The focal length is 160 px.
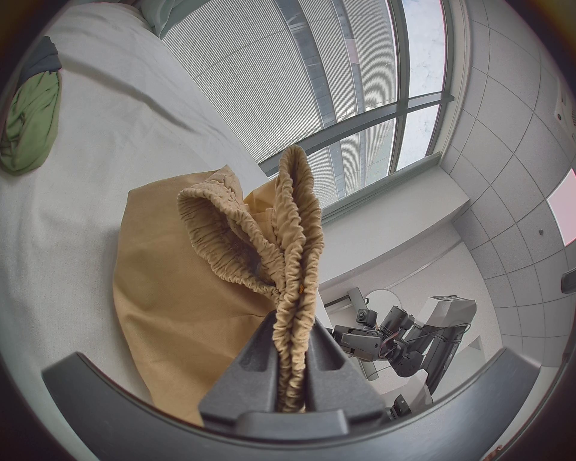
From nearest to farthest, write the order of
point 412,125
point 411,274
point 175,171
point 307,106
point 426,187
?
1. point 175,171
2. point 307,106
3. point 412,125
4. point 426,187
5. point 411,274

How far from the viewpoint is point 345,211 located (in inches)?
80.24

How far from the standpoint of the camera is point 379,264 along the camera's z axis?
7.566 feet

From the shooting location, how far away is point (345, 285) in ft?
7.725

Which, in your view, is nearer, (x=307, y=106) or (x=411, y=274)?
(x=307, y=106)

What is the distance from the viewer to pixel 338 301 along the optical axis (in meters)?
2.249

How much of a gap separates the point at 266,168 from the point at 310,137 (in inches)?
19.50

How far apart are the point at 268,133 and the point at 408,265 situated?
2.717 metres

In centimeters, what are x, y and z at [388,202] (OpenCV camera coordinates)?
(138.3, -38.8, 190.3)

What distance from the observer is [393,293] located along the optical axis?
210.3cm

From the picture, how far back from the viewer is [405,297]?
6.578 ft

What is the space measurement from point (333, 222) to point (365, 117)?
1.332m

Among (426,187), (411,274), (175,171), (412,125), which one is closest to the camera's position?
(175,171)

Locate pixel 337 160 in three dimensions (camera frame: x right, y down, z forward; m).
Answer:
(0.529, -0.743, 1.523)

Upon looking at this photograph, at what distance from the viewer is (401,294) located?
2047 mm

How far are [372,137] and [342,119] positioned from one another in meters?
0.453

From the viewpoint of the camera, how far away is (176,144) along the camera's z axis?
0.952 feet

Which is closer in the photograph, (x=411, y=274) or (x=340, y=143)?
(x=340, y=143)

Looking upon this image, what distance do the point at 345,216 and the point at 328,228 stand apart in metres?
0.295

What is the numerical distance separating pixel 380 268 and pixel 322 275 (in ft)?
3.722

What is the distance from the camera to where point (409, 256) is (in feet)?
7.076

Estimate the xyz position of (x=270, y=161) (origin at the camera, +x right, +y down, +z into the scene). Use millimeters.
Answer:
(-155, -628, 1326)

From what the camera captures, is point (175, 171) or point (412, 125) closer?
point (175, 171)
